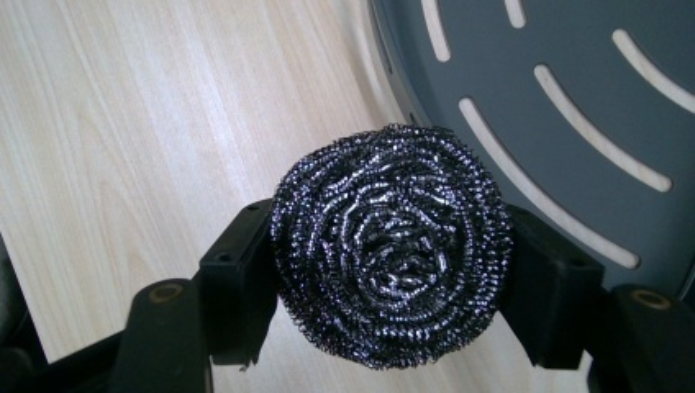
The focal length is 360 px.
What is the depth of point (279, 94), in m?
0.19
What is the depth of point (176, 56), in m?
0.19
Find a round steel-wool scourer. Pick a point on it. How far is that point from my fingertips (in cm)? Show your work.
Where the fingertips would meet: at (375, 217), depth ≈ 11.2 cm
Round steel-wool scourer: at (392, 220), depth ≈ 6.3 cm
Forward = object depth - fingertip depth = 6.3 - 11.2 = -4.9 cm
Right of the fingertips ≈ -0.1 cm
Down from the fingertips ≈ -0.2 cm
Distance = sqrt(forward^2 + right^2 + down^2) = sqrt((-4.9)^2 + (-0.1)^2 + (-0.2)^2) = 4.9 cm
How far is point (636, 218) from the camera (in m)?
0.17
